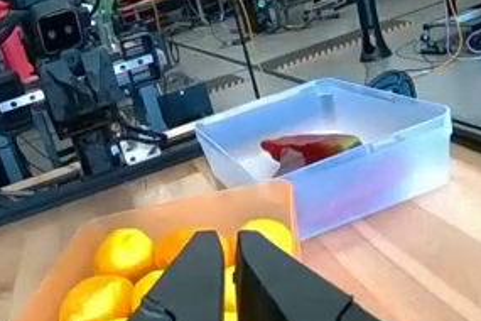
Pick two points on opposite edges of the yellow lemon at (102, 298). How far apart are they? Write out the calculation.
True span ≈ 5.4 cm
Edges: (59, 320), (130, 286)
Apparent span = sqrt((130 - 59)^2 + (320 - 286)^2) = 79 px
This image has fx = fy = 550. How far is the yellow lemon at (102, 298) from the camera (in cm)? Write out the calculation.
Distance = focal length * true span / apparent span = 550 * 5.4 / 79 = 37.6 cm
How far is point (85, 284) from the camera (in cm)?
40.0
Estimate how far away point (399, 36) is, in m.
4.113
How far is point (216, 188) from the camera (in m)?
0.649
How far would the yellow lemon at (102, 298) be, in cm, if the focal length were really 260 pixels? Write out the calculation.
Distance = focal length * true span / apparent span = 260 * 5.4 / 79 = 17.8 cm
